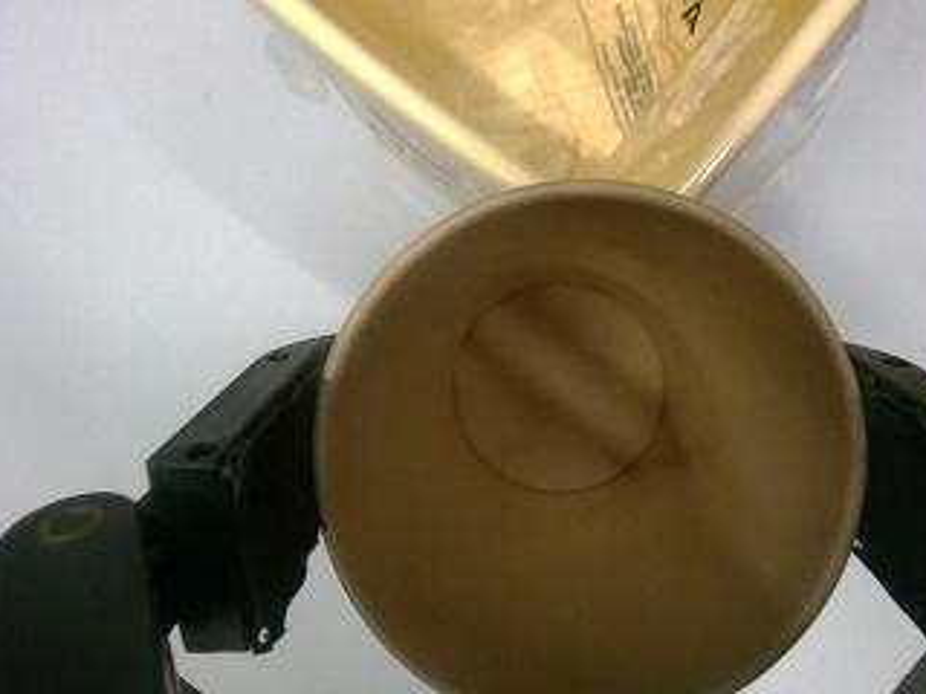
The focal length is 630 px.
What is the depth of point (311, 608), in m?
0.303
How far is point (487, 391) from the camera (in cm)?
15.9
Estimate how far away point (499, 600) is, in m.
0.097
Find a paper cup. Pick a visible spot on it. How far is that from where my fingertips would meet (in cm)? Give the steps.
Where the fingertips would meet: at (560, 383), depth: about 11.2 cm
Paper cup: at (591, 435), depth: about 15.8 cm
Ahead = object depth - fingertip depth = 15.8 - 11.2 = 4.6 cm
Right of the fingertips: about 1.1 cm
Down from the fingertips: about 1.6 cm
Total distance = sqrt(ahead^2 + right^2 + down^2) = sqrt(4.6^2 + 1.1^2 + 1.6^2) = 5.0 cm
